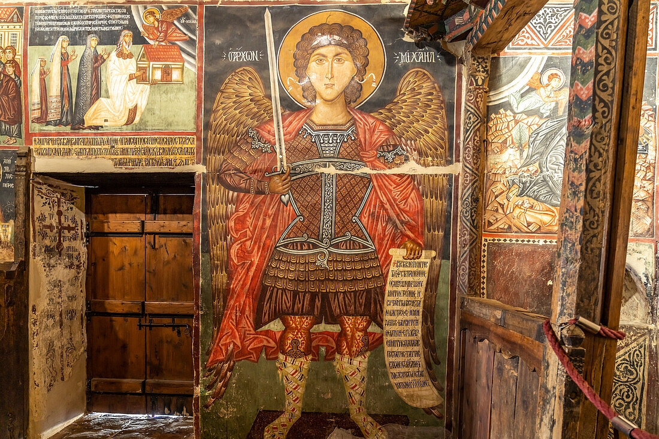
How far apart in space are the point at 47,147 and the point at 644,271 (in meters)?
5.31

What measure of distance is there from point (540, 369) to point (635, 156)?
1091mm

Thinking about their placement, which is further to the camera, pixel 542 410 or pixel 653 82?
pixel 653 82

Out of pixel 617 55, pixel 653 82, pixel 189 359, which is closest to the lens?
pixel 617 55

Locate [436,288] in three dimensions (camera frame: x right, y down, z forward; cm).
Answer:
(93, 61, 331)

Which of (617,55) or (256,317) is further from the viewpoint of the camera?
(256,317)

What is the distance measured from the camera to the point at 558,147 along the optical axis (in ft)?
10.5

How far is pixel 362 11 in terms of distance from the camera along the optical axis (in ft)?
11.0

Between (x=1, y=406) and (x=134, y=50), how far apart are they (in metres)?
3.34

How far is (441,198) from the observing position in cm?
333

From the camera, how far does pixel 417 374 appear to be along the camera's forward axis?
3.26 m

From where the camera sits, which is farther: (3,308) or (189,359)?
(189,359)

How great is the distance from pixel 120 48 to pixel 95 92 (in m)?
0.45

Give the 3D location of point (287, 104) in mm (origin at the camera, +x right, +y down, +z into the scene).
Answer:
(-377, -1028, 3383)

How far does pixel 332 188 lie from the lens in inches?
131

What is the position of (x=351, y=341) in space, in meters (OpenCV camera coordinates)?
(0.19, 1.06, 3.30)

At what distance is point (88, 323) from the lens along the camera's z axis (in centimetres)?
409

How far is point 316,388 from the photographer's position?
3.30 meters

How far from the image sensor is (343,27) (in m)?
3.36

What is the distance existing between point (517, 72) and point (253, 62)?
2.31 meters

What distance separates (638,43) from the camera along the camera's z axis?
1670mm

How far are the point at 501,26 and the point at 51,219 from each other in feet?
13.9

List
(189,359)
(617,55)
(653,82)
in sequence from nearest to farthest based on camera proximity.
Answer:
(617,55), (653,82), (189,359)
